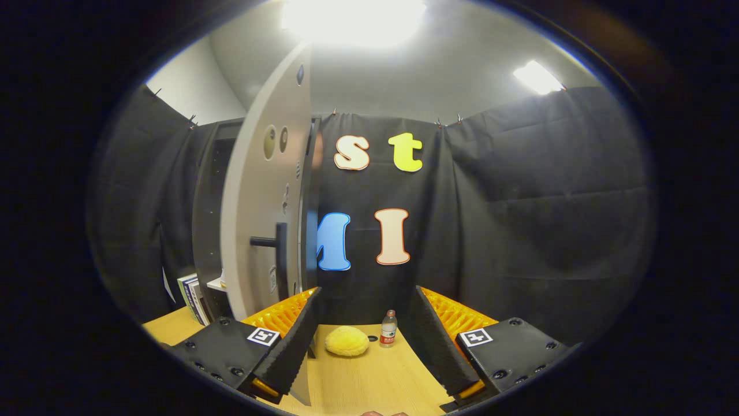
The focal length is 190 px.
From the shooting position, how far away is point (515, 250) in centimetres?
70.4

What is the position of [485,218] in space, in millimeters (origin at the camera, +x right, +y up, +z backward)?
(562, -18, -843)

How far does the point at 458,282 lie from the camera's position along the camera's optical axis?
0.894 metres

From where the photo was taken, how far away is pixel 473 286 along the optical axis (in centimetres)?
82.4

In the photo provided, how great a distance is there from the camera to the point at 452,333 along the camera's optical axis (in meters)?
0.078

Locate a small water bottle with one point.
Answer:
(388,329)

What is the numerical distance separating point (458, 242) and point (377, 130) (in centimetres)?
85.3

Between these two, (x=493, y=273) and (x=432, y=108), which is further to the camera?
(x=432, y=108)

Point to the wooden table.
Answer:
(369, 387)

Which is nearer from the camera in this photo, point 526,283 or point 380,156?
point 526,283

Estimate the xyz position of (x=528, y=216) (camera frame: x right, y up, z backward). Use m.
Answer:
(0.717, -0.007, -0.664)

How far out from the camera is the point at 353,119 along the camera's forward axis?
1003mm

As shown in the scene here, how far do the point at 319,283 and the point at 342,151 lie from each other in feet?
2.568

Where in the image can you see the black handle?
[271,242]

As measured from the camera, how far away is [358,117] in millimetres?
1011

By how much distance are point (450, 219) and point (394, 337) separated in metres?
0.704

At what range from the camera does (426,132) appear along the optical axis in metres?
1.058

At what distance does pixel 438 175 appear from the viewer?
0.985 metres

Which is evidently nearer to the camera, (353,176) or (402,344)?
(402,344)

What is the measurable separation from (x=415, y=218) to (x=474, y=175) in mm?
428
